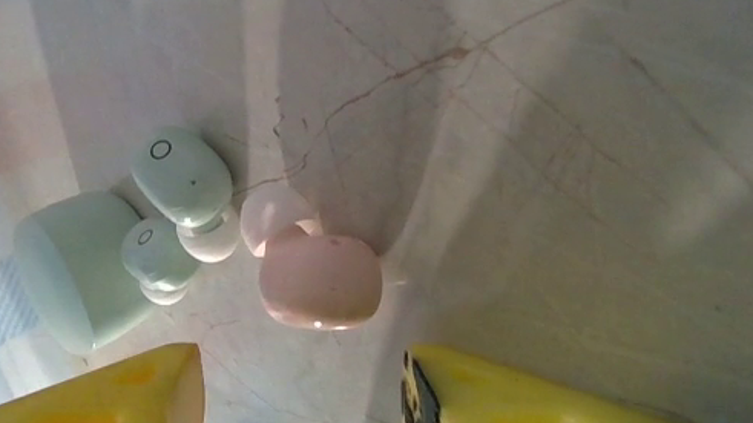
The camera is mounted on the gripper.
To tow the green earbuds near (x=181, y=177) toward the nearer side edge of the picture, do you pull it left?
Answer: yes
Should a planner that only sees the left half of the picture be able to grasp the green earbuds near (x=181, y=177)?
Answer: yes
